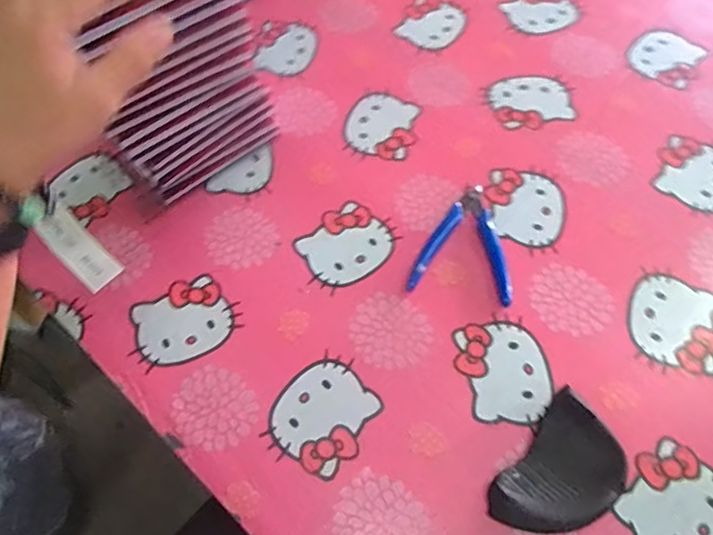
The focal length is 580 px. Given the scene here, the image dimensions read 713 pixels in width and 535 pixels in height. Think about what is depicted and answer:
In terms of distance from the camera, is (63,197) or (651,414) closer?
(651,414)

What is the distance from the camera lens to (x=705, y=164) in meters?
0.54

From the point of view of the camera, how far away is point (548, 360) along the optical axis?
0.46m

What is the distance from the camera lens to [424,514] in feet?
1.35

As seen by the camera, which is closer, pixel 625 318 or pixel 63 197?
pixel 625 318

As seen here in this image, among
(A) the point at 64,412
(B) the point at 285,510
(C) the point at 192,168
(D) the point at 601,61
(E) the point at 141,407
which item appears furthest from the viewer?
(A) the point at 64,412

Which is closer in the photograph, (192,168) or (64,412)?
(192,168)

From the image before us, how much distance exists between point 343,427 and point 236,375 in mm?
95

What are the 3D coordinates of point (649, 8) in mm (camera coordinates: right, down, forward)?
(331, -292, 655)

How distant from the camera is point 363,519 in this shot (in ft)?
1.35

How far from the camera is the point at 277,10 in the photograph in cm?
67.2

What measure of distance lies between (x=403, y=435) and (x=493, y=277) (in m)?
0.15

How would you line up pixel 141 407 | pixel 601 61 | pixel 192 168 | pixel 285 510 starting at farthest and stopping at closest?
pixel 601 61
pixel 192 168
pixel 141 407
pixel 285 510

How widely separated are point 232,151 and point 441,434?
317mm

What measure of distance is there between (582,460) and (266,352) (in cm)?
24.8

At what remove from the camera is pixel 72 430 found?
4.346 ft

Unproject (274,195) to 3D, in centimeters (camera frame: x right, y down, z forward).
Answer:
(-7.8, -6.8, 54.8)

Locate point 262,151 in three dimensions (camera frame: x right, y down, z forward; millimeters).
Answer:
(-92, -114, 570)

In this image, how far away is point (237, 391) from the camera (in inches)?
18.04

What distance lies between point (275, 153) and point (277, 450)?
0.928 feet

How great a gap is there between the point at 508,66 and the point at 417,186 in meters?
0.18

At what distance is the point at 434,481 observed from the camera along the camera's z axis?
0.42m

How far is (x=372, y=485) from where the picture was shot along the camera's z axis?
16.59 inches
